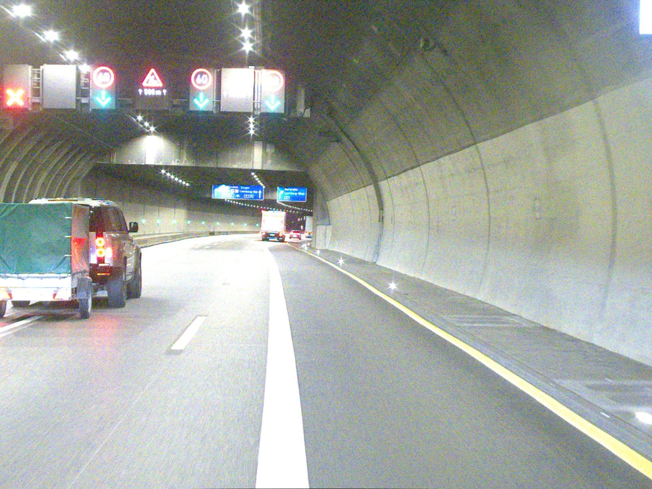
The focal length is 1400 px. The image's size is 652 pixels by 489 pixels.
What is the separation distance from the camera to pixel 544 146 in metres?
21.7

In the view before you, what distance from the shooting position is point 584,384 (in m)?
12.4

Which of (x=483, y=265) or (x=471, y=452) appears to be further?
(x=483, y=265)

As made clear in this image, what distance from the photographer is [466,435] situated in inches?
389

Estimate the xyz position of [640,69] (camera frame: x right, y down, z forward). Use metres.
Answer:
(3.38, -1.87, 15.04)

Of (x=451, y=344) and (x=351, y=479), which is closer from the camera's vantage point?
(x=351, y=479)

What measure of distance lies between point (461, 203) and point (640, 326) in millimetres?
17217

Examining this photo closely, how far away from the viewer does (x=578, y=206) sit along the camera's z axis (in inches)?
783

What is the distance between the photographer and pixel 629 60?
1536cm

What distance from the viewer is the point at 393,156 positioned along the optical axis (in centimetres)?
4638

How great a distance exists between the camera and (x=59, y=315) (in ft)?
71.1

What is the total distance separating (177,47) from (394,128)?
1577cm

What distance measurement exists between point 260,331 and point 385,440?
929cm

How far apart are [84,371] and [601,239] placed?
7.80 metres

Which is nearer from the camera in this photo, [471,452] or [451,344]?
[471,452]

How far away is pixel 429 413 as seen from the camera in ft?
35.9

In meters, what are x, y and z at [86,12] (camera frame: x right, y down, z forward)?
(-7.57, -7.30, 44.07)

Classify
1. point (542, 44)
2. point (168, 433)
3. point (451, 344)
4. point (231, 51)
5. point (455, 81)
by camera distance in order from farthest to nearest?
point (231, 51)
point (455, 81)
point (542, 44)
point (451, 344)
point (168, 433)

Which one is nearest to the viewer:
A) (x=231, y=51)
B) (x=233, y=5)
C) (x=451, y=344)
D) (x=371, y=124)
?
(x=451, y=344)

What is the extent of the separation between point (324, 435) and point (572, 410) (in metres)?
2.40

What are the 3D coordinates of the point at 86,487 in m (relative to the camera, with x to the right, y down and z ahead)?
(-1.35, 1.35, 7.81)

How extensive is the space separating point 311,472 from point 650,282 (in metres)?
8.14

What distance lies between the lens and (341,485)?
26.1 feet
